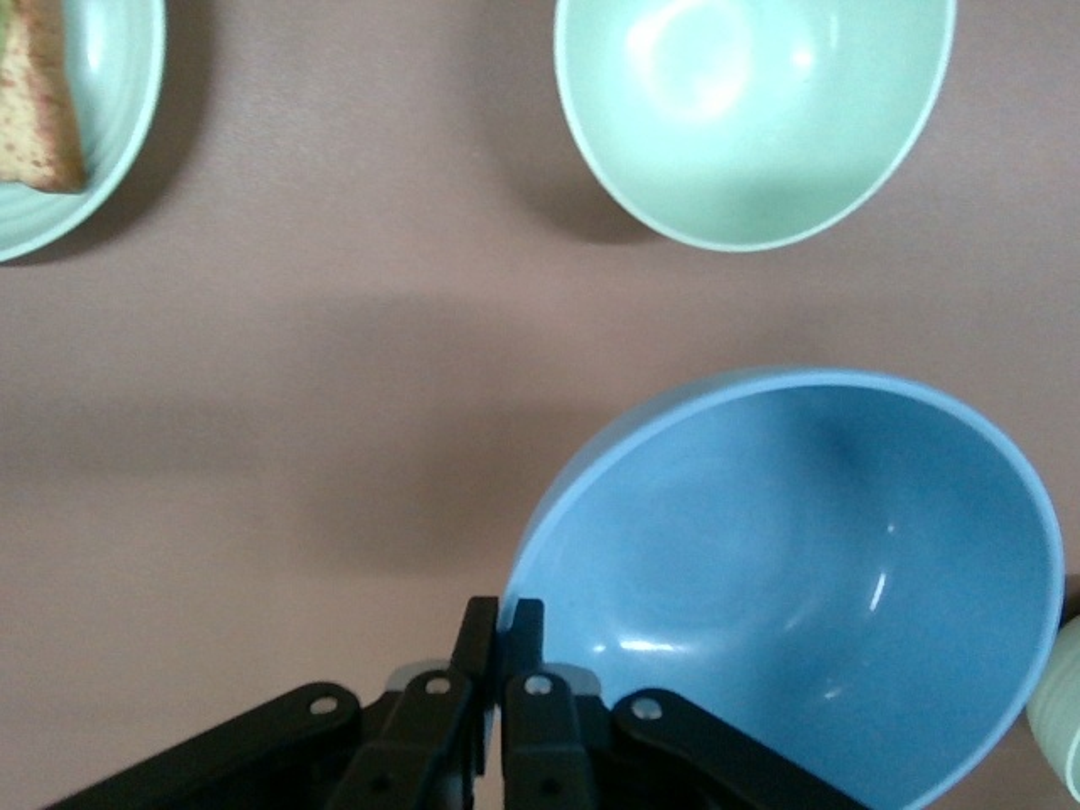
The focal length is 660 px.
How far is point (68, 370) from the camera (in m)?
0.282
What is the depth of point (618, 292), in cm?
29.5
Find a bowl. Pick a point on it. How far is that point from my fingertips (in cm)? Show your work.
Where the fingertips would meet: pixel (504, 659), depth ~ 16.4 cm
Bowl: pixel (739, 125), depth ~ 26.4 cm
Forward = object depth - fingertip depth = 26.4 - 16.4 = 10.0 cm
Right of the fingertips ~ 8.9 cm
Down from the fingertips ~ -17.9 cm
Distance = sqrt(forward**2 + right**2 + down**2) = sqrt(10.0**2 + 8.9**2 + (-17.9)**2) = 22.4 cm
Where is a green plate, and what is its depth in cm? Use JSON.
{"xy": [113, 34], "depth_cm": 23.2}
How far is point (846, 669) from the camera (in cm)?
18.2
